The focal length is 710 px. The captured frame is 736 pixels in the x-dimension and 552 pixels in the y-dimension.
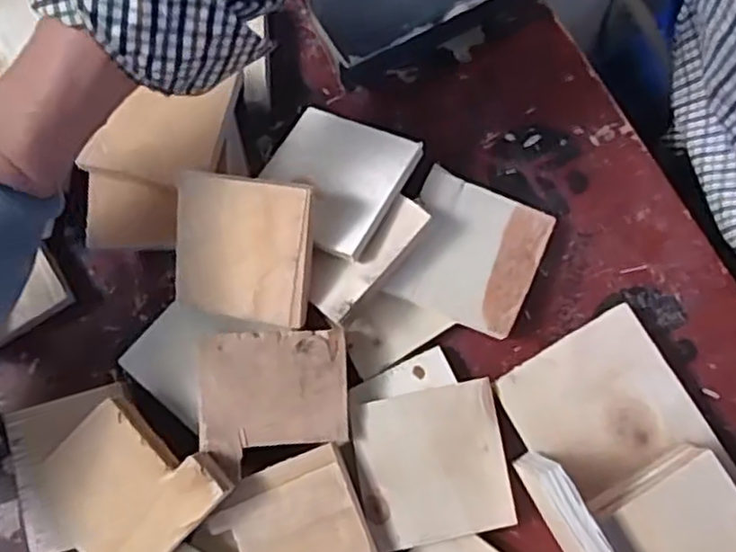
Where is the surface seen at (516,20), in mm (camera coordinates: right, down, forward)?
(108, -185, 511)

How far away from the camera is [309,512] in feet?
1.390

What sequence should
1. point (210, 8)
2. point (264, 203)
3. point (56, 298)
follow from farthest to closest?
point (56, 298) > point (264, 203) > point (210, 8)

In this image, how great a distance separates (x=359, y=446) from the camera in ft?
1.447

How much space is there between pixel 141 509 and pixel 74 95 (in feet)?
0.760

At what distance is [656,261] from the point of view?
1.546ft

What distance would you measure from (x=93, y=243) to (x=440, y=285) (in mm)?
223

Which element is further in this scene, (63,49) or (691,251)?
(691,251)

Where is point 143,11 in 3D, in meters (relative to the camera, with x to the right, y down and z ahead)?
(-0.103, -0.122, 0.330)

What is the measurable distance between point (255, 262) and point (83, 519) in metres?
0.182

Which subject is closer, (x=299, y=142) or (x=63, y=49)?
(x=63, y=49)

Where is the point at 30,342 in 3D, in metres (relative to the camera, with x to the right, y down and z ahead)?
(-0.227, 0.045, 0.483)

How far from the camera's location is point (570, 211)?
18.97 inches

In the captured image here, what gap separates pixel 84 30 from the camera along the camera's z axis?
1.113ft

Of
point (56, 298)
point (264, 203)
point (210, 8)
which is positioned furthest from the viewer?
point (56, 298)

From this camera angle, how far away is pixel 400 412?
1.453 feet

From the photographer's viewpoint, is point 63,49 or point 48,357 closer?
point 63,49

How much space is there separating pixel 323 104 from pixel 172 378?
0.217m

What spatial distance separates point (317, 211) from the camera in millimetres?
448

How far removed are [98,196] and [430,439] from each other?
10.29 inches

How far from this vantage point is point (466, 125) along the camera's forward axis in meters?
0.501

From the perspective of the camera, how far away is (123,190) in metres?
0.461

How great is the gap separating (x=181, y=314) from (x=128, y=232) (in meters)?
0.065
